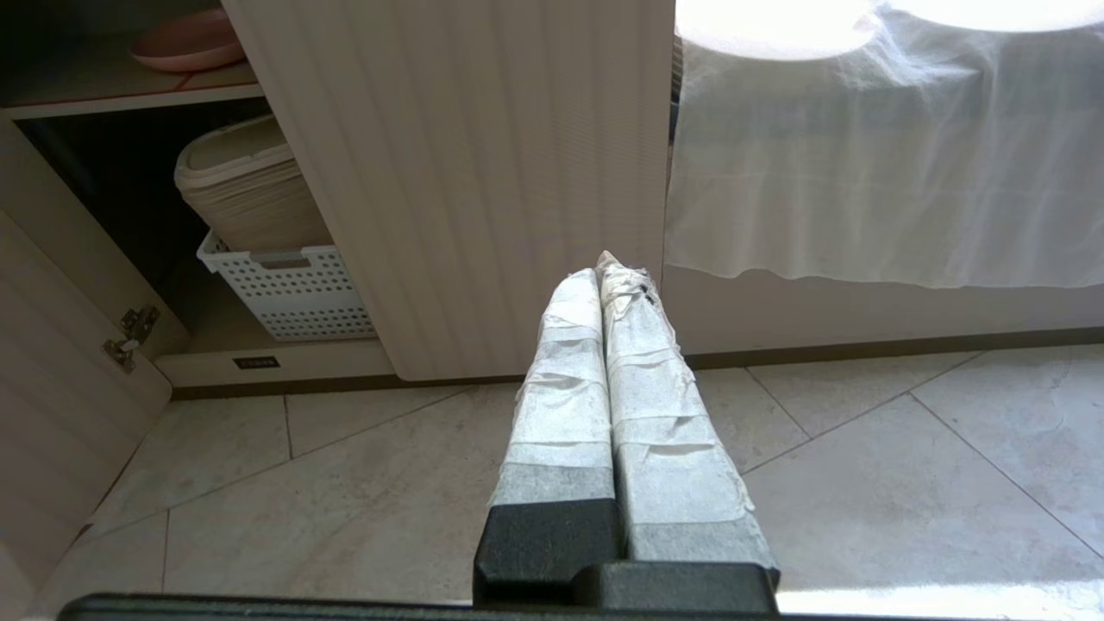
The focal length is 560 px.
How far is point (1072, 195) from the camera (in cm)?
64.5
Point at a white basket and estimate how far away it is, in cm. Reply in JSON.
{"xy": [293, 285], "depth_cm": 83.9}
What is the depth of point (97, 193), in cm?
93.3
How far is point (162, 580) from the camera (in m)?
0.747
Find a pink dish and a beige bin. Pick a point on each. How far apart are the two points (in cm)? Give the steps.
Pink dish: at (166, 50), depth ~ 74.8 cm
Beige bin: at (239, 178), depth ~ 73.2 cm
Gap across the image ~ 21.0 cm
Depth gap = 74.8 - 73.2 = 1.6 cm
Total distance = sqrt(gap across the image**2 + depth gap**2) = sqrt(21.0**2 + 1.6**2) = 21.1 cm
